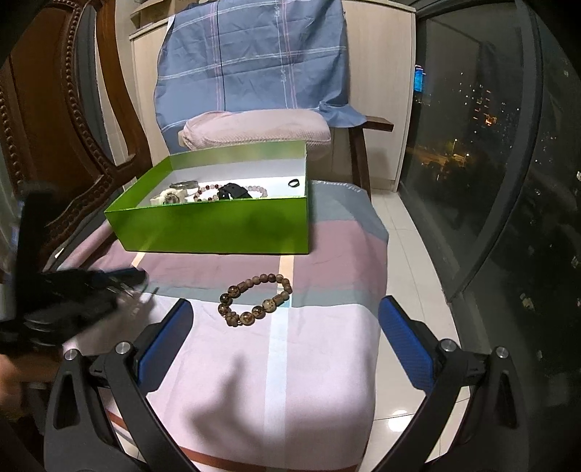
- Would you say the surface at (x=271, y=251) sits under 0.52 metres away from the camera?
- yes
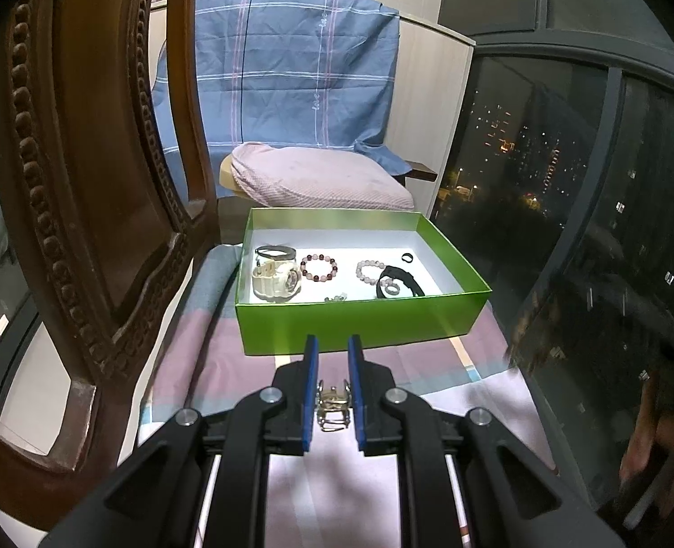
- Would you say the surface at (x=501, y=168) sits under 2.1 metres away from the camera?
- yes
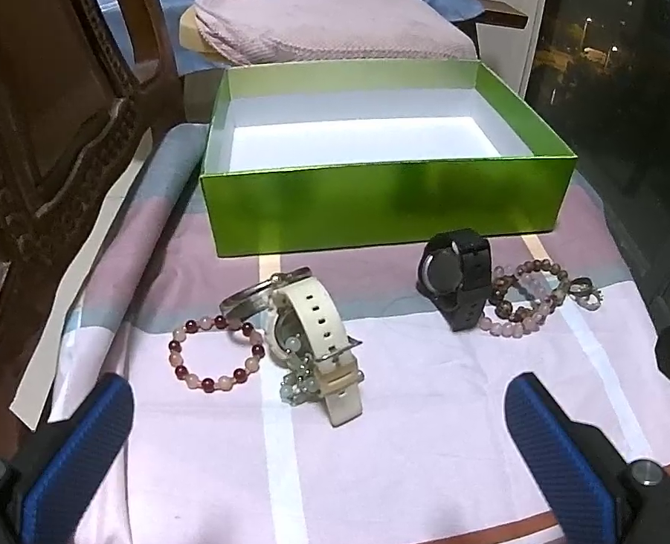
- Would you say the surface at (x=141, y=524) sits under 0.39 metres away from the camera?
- yes
